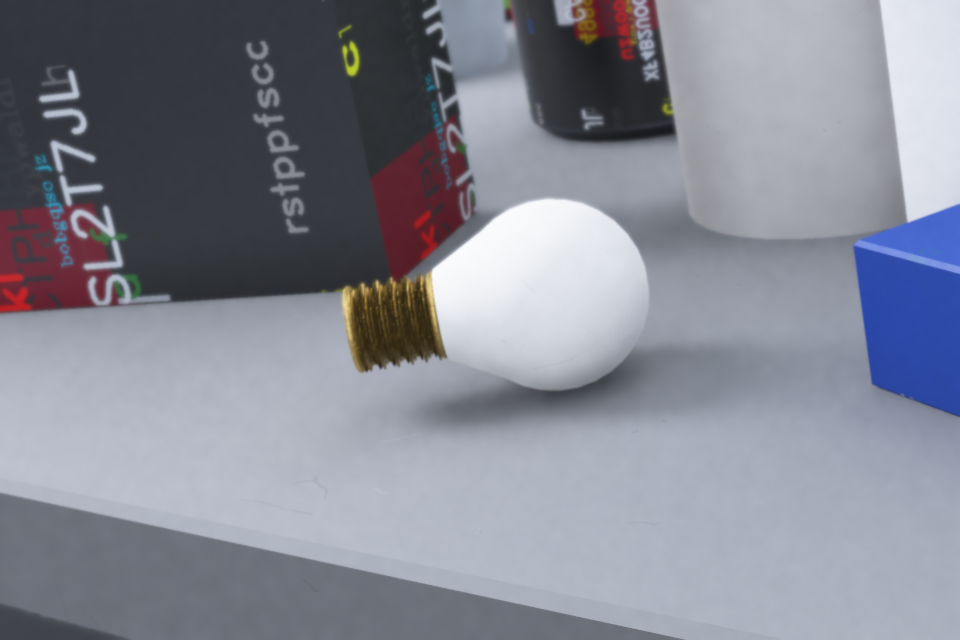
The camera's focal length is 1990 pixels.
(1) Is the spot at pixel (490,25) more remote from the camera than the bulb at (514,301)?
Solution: Yes.
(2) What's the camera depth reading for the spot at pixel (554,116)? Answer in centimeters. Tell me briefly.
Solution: From where the picture was taken, the spot at pixel (554,116) is about 54.3 centimetres away.
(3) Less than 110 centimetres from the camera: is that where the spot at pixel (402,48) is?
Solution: Yes.
